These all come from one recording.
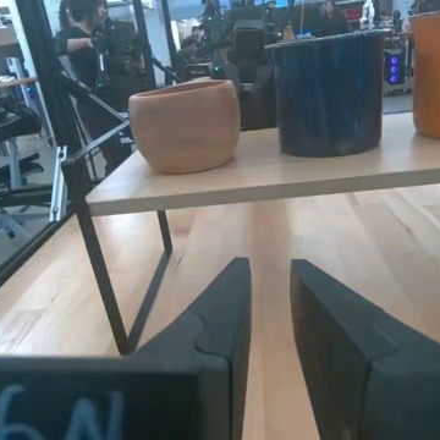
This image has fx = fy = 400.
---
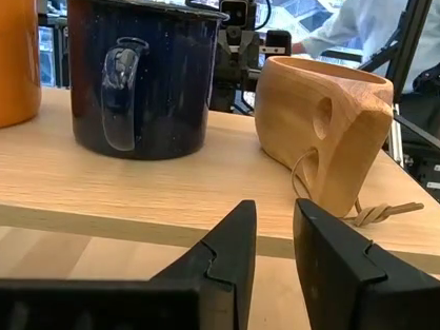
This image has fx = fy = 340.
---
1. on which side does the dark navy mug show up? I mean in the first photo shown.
Right
